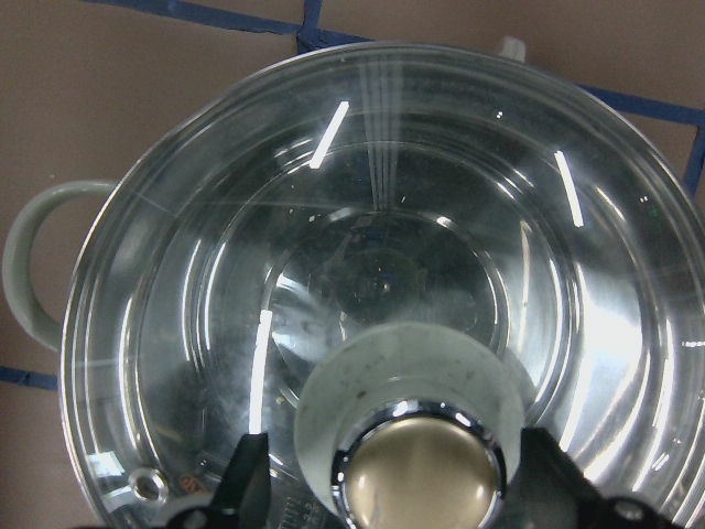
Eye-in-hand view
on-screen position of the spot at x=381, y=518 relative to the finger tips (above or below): below
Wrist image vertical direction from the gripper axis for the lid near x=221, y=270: up
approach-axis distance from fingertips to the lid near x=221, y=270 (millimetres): 96
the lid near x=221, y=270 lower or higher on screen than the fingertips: higher
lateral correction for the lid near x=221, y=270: left
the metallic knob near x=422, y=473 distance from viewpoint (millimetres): 126
